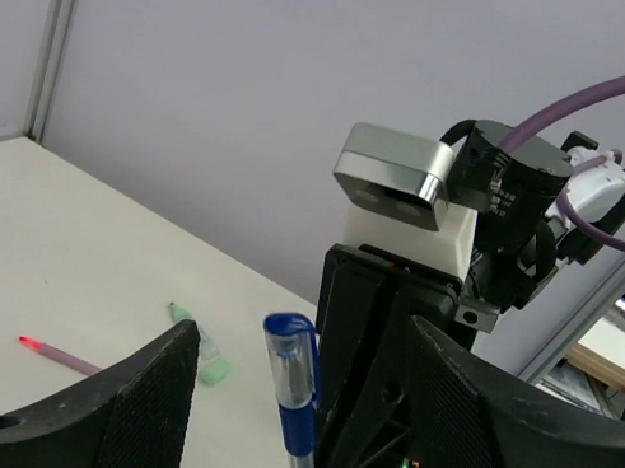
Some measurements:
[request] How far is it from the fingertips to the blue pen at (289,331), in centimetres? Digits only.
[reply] 2.7
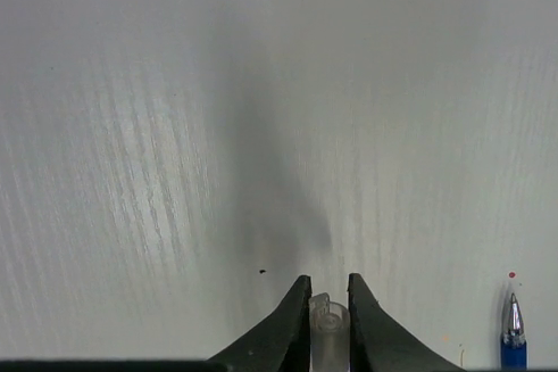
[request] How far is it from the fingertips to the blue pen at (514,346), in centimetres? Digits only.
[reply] 9.7
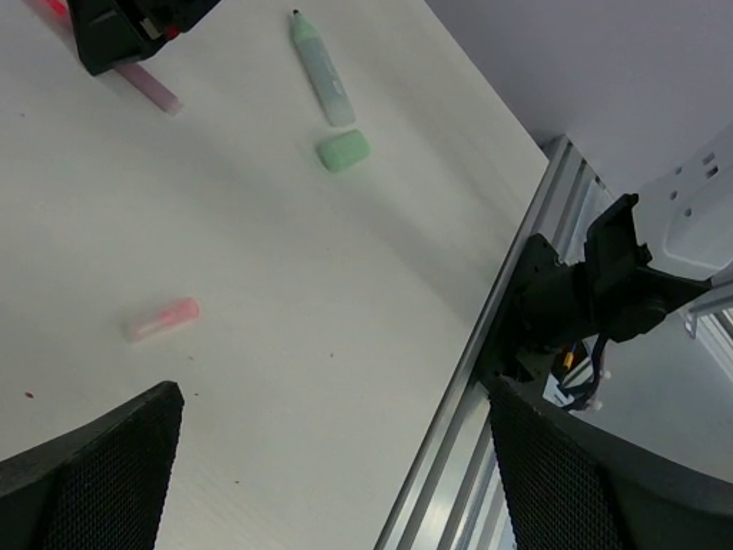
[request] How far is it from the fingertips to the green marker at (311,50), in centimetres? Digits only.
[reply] 37.5
